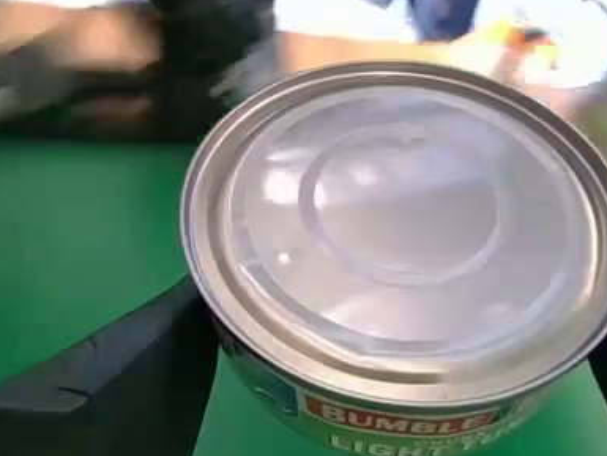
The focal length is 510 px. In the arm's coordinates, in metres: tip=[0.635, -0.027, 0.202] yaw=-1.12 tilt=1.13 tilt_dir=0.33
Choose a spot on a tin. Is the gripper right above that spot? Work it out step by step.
Tin: pixel (407, 220)
Going straight down, the gripper lands at: (408, 290)
Error right in the image ≈ -0.007 m
Error up in the image ≈ 0.001 m
Image right, in the arm's axes = (cos(yaw), sin(yaw)) = (cos(-1.12), sin(-1.12)) = (0.436, -0.900)
Image up, in the arm's axes = (-sin(yaw), cos(yaw)) = (0.900, 0.436)
Move = error right * image right + error up * image up = -0.007 * (0.436, -0.900) + 0.001 * (0.900, 0.436) = (-0.002, 0.007) m
Goal = tip + move = (0.635, -0.027) + (-0.002, 0.007) = (0.633, -0.020) m
Distance to move = sqrt((-0.002)^2 + 0.007^2) = 0.007 m
Lined up (within 0.02 m)? 0.007 < 0.02, so yes
